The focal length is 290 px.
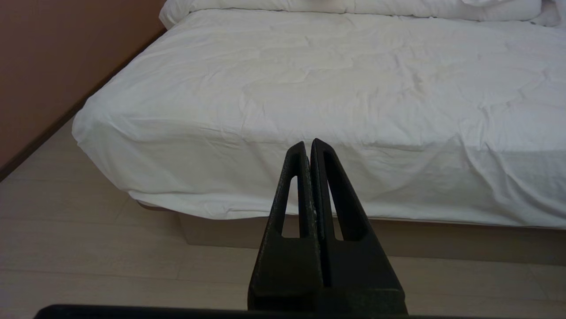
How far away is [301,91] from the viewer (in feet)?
2.39

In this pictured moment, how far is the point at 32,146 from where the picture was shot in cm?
139.7

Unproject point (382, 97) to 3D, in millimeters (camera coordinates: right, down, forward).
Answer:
(253, -169, 718)

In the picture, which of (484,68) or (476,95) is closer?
(476,95)

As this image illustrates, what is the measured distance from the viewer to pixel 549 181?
2.140ft

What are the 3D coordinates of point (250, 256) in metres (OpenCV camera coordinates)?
(-0.106, 0.317, 1.007)

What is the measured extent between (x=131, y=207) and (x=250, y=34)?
2.647 feet

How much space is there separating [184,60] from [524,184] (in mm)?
920

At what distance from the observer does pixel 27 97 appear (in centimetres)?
136.9

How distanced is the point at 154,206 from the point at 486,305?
3.451 ft

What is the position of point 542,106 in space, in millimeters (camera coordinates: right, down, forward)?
(667, -150, 725)

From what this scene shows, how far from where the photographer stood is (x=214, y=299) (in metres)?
0.90

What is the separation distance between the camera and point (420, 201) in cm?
72.3

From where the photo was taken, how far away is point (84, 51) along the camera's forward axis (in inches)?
66.62

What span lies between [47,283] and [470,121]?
4.294 feet

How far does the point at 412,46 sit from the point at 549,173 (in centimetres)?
59.8

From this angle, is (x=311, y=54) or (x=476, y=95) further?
(x=311, y=54)

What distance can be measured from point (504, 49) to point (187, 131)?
1149 millimetres

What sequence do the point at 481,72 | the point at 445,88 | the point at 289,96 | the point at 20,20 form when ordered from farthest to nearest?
the point at 20,20 > the point at 481,72 > the point at 445,88 > the point at 289,96

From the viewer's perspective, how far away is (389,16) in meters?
1.33

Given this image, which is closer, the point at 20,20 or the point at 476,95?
the point at 476,95

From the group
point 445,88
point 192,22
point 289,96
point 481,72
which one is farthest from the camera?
point 192,22

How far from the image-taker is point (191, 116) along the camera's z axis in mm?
656
